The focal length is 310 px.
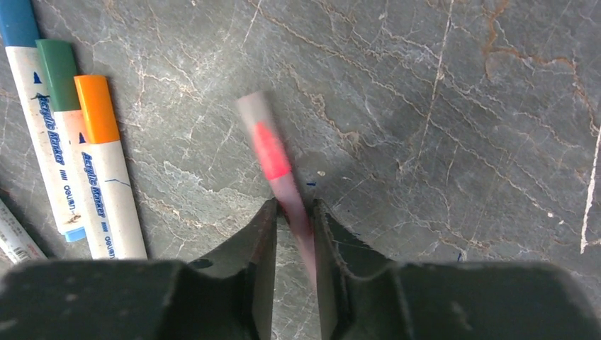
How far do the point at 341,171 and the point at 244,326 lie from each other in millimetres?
96

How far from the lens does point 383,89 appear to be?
13.7 centimetres

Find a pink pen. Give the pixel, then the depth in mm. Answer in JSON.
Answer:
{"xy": [271, 150], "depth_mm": 143}

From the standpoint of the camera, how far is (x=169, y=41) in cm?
13.6

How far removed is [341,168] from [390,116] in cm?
3.3

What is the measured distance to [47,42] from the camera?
13.0 centimetres

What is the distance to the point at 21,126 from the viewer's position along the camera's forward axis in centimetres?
14.9

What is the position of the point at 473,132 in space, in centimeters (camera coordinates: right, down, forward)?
(8.0, -1.8, 14.0)

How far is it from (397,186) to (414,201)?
1.2 centimetres

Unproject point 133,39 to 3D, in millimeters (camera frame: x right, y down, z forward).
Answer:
(-74, -59, 136)

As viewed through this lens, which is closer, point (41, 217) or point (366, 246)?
point (366, 246)

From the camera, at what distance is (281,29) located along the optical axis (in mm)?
133

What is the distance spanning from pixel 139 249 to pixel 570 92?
216 mm

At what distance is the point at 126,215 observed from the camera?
15.0 centimetres

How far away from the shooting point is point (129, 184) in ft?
0.496

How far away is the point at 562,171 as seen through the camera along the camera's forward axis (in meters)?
0.143

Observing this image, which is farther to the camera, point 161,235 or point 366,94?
point 161,235

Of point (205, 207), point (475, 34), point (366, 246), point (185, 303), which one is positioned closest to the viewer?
point (185, 303)
